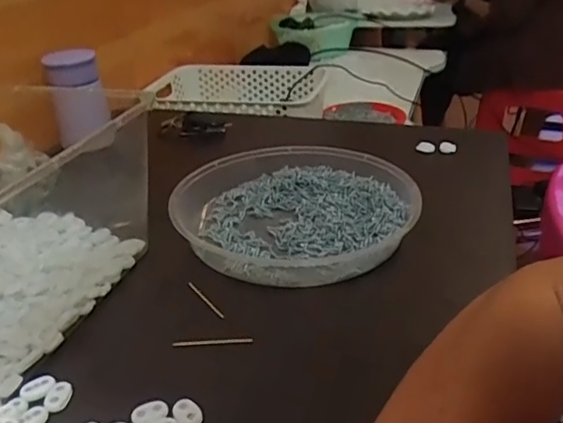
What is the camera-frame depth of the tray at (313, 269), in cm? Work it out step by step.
Edge pixels: (170, 221), (422, 203)
Actual size across the line of sight ≈ 24.9 cm
Apparent size = sqrt((422 - 170)^2 + (221 - 203)^2) = 253 px
Focal length ≈ 560 px
Depth = focal length * actual size / apparent size = 560 * 24.9 / 253 = 55.1 cm
